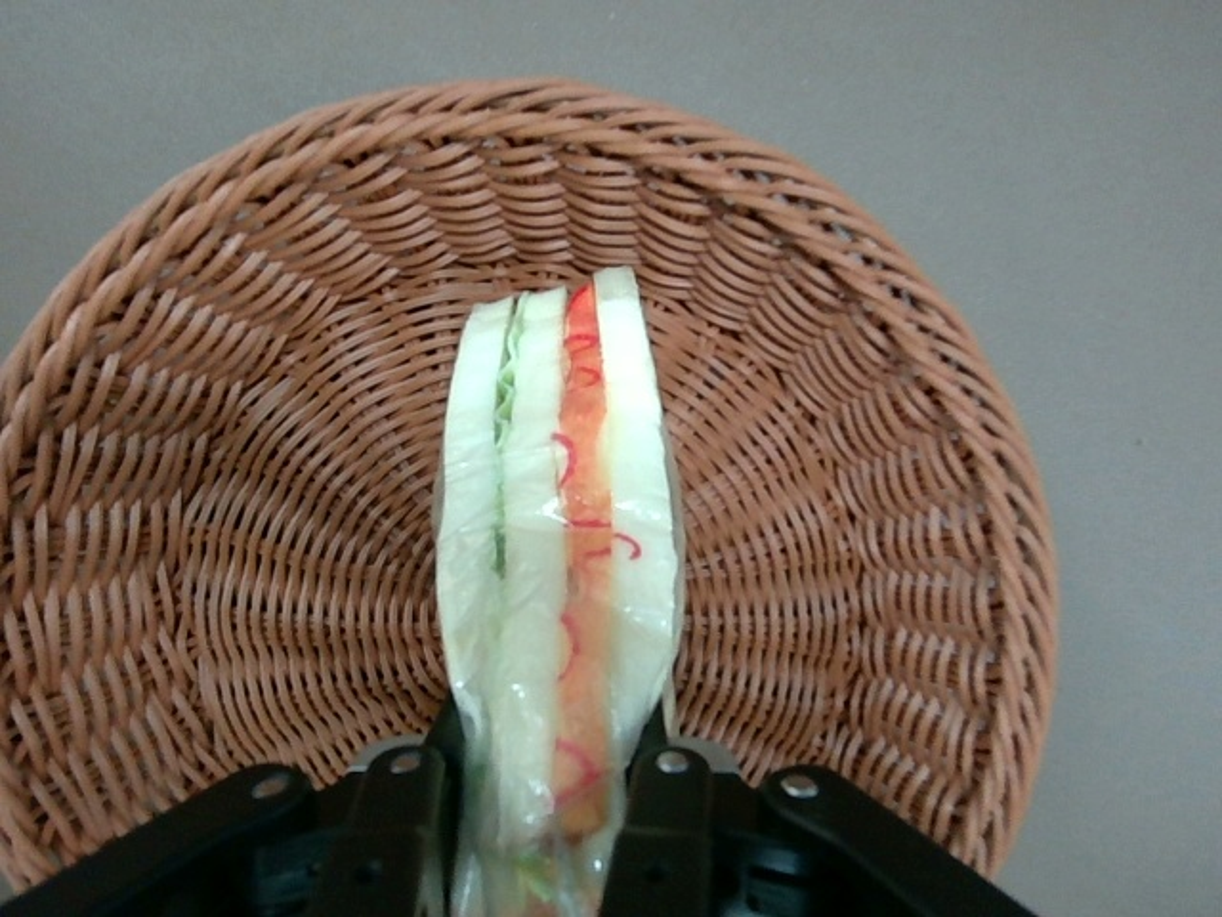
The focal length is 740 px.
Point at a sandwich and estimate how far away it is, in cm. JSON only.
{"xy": [558, 574], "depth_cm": 14.1}
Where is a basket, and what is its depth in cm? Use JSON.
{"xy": [230, 478], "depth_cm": 23.4}
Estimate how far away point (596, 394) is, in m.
0.158
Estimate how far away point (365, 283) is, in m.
0.223
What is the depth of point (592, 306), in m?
0.171
